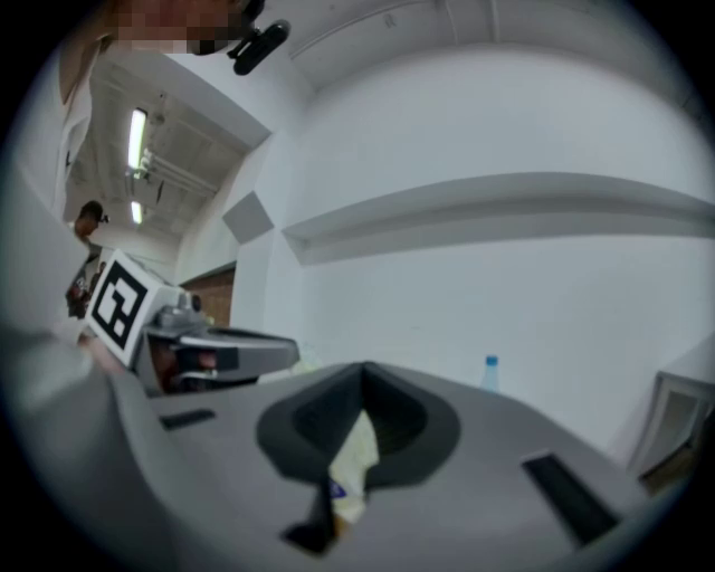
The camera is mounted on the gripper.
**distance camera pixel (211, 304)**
Approximately 1.474 m.

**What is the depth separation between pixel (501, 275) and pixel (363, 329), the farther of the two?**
Approximately 0.189 m.

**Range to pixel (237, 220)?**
Approximately 0.759 m.

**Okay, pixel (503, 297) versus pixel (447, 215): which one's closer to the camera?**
Pixel (503, 297).

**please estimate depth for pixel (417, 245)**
Approximately 0.582 m.

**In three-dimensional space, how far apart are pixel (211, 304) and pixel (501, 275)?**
Approximately 2.322 m.

